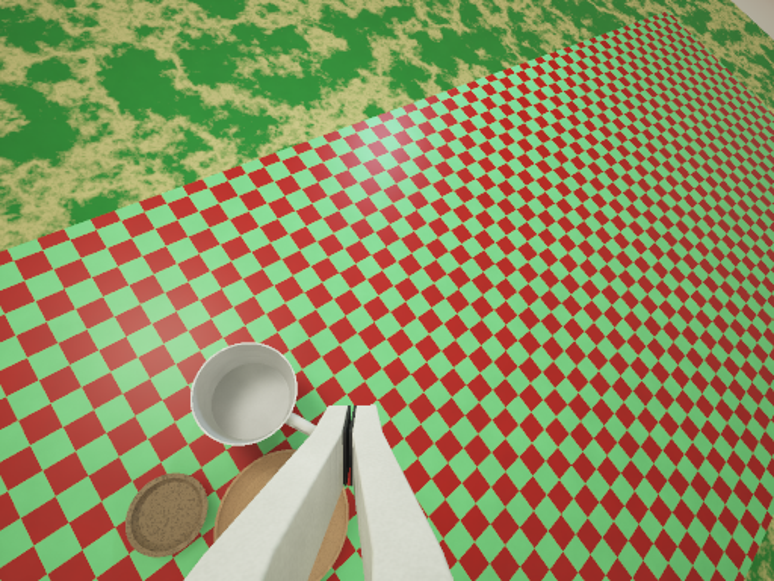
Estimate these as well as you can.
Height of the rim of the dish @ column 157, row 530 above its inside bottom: 0.8cm
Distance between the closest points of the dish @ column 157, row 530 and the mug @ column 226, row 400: 4.7cm
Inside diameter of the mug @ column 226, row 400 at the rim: 9.2cm
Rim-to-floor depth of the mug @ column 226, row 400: 8.1cm
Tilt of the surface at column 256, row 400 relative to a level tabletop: 0 deg
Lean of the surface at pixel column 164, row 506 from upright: 90 deg
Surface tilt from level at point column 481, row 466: 0 deg
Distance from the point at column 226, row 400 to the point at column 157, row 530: 13.1cm
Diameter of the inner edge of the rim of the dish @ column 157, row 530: 6.2cm
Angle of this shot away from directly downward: 26 deg
